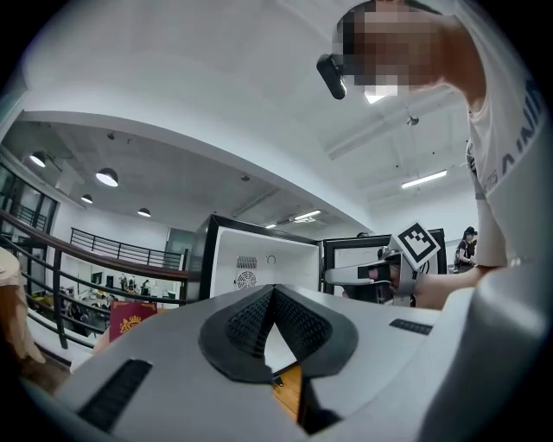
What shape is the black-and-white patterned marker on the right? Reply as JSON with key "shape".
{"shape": "square"}
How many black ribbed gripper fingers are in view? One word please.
Two
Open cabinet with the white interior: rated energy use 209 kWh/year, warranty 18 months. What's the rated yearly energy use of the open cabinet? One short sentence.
It's rated at 209 kWh/year.
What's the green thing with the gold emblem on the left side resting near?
The thing with the gold emblem is red, not green, and it's near the dark railing.
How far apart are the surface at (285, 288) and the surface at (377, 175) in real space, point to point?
409.9 centimetres.
